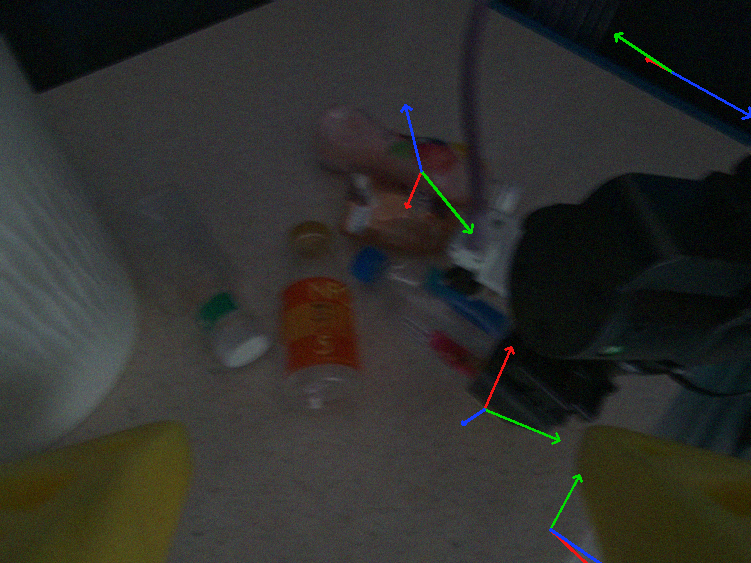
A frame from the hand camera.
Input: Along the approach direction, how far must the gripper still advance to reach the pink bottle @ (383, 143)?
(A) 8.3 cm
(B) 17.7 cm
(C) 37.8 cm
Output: (C)
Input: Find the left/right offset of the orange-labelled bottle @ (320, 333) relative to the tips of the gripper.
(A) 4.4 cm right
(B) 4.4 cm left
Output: (B)
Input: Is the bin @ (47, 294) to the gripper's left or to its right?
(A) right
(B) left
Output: (B)
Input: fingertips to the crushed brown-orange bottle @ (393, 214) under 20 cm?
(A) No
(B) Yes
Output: (A)
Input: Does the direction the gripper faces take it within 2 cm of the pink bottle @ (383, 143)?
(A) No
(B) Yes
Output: (B)
